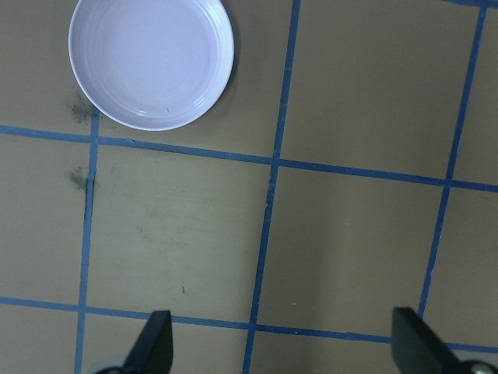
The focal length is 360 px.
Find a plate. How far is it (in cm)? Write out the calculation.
Pixel: (151, 60)
Edges: (71, 65), (231, 65)
Apparent size = 231 - 71 = 160 px
Actual size ≈ 19.3 cm
Distance from the camera = focal length · actual size / apparent size = 360 · 19.3 / 160 = 43.4 cm
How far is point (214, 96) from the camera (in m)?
0.451
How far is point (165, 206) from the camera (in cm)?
48.8
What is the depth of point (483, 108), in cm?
48.3
